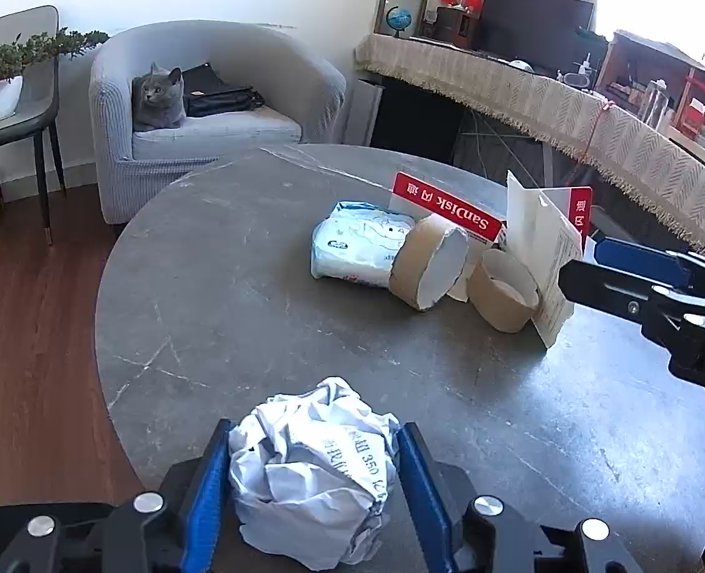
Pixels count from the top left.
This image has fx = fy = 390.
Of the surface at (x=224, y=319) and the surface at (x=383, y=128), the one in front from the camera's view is the surface at (x=224, y=319).
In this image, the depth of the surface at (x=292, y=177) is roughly 31.5 cm.
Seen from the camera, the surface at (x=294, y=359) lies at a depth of 16.0 cm.
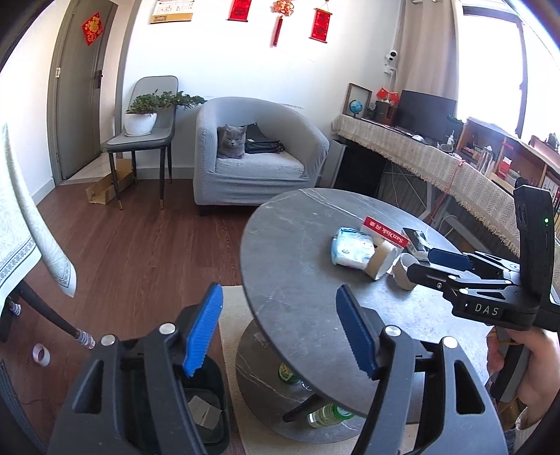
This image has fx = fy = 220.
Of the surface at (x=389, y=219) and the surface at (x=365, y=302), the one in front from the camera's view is the surface at (x=365, y=302).
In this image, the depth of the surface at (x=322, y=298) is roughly 21.6 cm.
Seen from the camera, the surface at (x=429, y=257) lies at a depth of 20.9 cm.
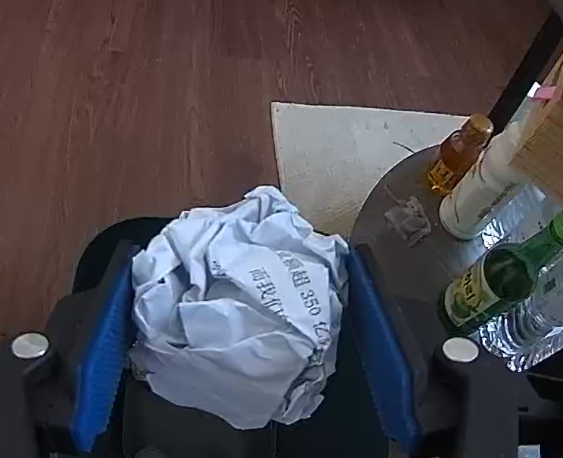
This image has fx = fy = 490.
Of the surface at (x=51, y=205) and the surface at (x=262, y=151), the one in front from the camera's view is the surface at (x=51, y=205).
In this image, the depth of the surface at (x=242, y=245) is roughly 10.6 cm.
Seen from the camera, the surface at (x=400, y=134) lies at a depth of 83.2 cm.
